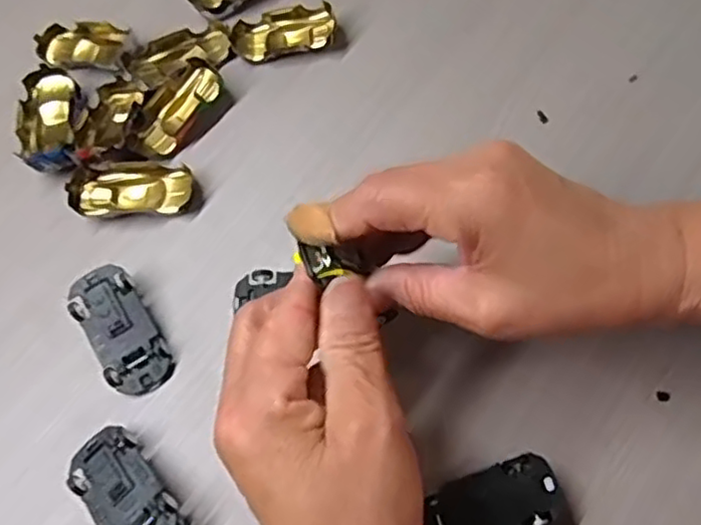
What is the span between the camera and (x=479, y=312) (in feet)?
0.821

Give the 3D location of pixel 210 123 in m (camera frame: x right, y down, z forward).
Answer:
(-0.081, -0.082, 0.404)

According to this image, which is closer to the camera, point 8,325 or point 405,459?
point 405,459

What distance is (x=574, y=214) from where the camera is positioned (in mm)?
237

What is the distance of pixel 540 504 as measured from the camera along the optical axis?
28.5 cm

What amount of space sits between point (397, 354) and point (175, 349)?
0.371ft

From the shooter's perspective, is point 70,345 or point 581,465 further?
point 70,345

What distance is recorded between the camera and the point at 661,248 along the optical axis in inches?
9.40

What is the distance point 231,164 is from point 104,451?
159 mm

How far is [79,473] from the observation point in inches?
13.23

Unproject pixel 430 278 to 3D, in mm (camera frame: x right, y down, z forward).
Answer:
(32, 6, 263)

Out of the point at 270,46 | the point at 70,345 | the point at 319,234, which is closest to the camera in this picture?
the point at 319,234

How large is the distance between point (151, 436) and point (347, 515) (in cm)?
15.3

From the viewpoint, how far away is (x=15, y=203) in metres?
0.407

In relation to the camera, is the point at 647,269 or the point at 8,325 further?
the point at 8,325

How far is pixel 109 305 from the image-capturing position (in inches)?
14.13

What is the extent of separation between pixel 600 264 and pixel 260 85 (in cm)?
24.8

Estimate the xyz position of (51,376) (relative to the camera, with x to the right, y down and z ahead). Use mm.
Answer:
(-148, 56, 372)

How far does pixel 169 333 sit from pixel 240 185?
8.9 centimetres

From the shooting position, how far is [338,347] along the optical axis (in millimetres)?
253

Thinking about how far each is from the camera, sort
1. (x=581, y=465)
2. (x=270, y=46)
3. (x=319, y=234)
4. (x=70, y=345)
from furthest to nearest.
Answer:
(x=270, y=46)
(x=70, y=345)
(x=581, y=465)
(x=319, y=234)

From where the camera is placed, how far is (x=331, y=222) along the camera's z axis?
25.6cm

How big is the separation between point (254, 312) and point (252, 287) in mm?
69
